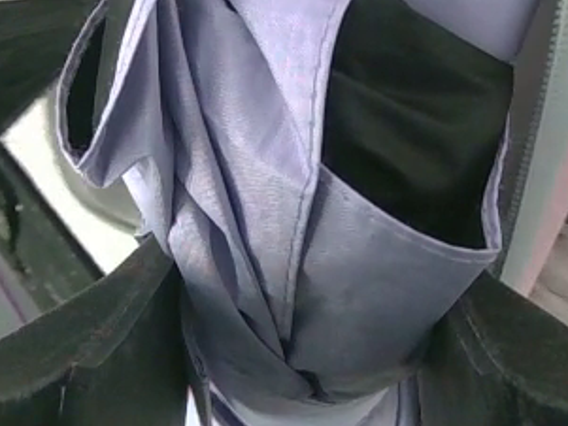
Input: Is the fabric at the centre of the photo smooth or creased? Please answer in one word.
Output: Creased.
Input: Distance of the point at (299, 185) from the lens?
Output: 3.6 inches
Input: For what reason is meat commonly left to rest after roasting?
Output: Resting allows the juices to settle within the meat, so that less liquid is lost when it is carved.
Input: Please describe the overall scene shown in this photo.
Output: A close view shows pale bluish-grey fabric with stitched edges, bunched and folded in the middle of the frame, with black material visible beside it. Dark gripper fingers appear at the lower left and lower right, on either side of the fabric. Parts of the background are visible at the edges, including a pale surface on the left and a grey and pinkish strip on the right.
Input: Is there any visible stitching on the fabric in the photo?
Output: Yes, lines of stitching run along the edges of the fabric.
